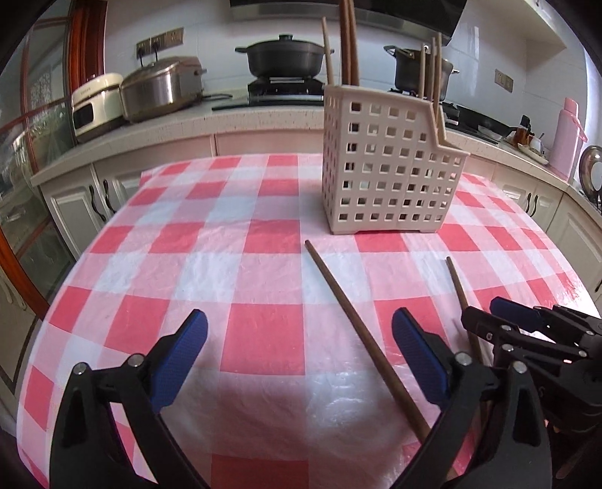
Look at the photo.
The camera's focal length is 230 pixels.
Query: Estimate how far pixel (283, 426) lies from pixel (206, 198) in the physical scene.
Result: 11.5 inches
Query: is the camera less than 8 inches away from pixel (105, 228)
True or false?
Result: false
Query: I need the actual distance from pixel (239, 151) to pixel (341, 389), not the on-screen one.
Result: 17.9 inches
